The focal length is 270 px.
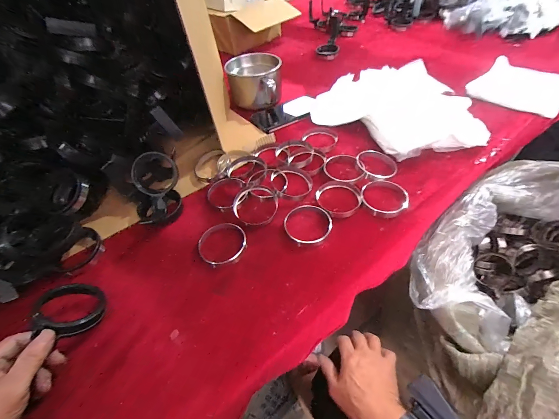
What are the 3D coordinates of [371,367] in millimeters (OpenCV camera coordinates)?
(124, 213, 359)

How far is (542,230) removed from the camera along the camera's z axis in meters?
0.57

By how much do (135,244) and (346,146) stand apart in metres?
0.42

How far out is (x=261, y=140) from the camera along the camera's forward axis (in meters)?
0.55

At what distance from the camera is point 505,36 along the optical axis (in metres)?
0.80

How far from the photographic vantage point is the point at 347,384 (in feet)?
1.15

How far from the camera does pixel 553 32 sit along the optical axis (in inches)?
31.34

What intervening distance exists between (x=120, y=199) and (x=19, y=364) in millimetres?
337

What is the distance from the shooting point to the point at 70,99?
335 millimetres

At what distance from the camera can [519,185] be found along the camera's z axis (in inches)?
21.29

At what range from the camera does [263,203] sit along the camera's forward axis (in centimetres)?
45.9

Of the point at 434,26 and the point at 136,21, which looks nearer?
the point at 136,21

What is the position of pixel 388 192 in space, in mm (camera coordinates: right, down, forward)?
(177, -27, 430)

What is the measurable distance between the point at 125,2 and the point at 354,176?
1.521 ft

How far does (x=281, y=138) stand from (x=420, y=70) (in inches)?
16.16

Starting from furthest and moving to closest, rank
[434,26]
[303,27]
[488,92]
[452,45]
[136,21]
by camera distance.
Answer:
[303,27] > [434,26] > [452,45] > [488,92] > [136,21]

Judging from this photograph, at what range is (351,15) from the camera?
106.3cm

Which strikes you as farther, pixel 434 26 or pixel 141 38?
pixel 434 26

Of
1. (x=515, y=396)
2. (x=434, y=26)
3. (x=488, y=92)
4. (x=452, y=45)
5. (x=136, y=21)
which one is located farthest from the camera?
(x=434, y=26)

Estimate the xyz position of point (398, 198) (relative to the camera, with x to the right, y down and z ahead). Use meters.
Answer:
(0.191, -0.018, 0.425)

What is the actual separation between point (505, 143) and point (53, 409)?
0.79 m

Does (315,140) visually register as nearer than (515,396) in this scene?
No

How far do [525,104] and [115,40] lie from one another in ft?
2.60
